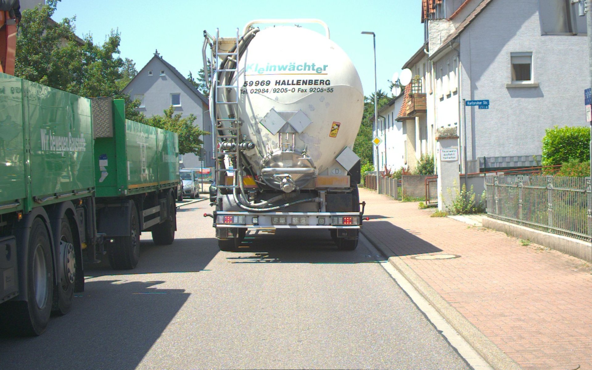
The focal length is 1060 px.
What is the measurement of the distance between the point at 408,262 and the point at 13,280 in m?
8.51

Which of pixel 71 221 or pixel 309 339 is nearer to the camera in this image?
pixel 309 339

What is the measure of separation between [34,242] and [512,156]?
33.9 meters

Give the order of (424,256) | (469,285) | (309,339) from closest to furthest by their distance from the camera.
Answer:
(309,339) < (469,285) < (424,256)

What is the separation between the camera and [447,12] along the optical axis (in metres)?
57.2

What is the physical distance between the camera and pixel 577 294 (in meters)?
11.8

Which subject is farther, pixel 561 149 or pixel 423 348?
pixel 561 149

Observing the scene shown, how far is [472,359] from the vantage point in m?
8.40

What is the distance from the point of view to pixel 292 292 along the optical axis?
41.5 feet

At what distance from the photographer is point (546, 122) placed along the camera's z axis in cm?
4482

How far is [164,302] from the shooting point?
11.7 m

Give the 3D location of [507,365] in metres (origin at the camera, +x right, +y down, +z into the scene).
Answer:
(1.59, 1.36, 7.87)

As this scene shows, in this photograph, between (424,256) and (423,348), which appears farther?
(424,256)

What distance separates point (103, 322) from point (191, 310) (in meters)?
1.11

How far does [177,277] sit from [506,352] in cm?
682

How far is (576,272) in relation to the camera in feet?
45.3

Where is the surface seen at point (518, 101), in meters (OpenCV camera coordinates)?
(9.54, -3.34, 44.88)

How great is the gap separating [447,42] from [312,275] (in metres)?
40.0

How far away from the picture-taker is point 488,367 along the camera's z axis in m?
7.97

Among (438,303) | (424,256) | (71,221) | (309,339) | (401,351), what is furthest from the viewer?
(424,256)

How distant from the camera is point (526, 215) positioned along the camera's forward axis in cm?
2030

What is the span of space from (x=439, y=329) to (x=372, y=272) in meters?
5.20

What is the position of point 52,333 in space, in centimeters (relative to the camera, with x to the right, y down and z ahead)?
(-220, 138, 960)
